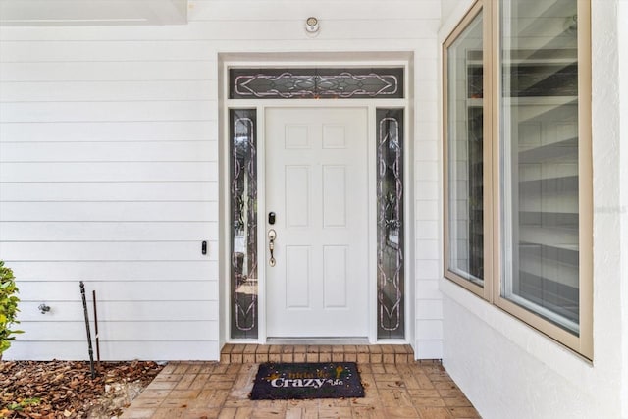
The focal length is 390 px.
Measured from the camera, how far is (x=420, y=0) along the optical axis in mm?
3008

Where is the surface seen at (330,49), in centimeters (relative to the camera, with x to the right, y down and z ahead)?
(12, -123, 302)

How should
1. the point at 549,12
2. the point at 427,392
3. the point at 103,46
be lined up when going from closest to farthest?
the point at 549,12, the point at 427,392, the point at 103,46

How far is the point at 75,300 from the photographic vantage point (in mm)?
3049

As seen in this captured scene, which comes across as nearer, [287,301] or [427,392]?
[427,392]

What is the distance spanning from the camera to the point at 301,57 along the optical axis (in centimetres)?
309

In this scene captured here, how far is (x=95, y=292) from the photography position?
303cm

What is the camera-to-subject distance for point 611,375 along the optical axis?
48.7 inches

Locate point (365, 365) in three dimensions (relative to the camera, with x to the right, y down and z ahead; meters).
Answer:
(0.39, 1.18, 2.98)

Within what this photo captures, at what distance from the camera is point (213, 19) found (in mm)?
3016

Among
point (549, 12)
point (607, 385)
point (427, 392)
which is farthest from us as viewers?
point (427, 392)

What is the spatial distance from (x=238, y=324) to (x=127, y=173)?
1487 millimetres

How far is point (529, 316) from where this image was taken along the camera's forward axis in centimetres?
177

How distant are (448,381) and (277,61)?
2709 millimetres

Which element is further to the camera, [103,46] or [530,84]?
[103,46]

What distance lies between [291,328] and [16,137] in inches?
103

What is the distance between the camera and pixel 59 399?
8.20 ft

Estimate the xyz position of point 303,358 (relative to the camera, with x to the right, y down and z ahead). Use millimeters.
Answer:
(-79, 1139, 3008)

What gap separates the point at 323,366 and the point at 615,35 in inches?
101

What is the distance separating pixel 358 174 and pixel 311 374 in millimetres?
1574

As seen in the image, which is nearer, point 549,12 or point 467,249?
point 549,12

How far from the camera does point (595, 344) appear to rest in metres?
1.32

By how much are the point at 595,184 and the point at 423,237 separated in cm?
172
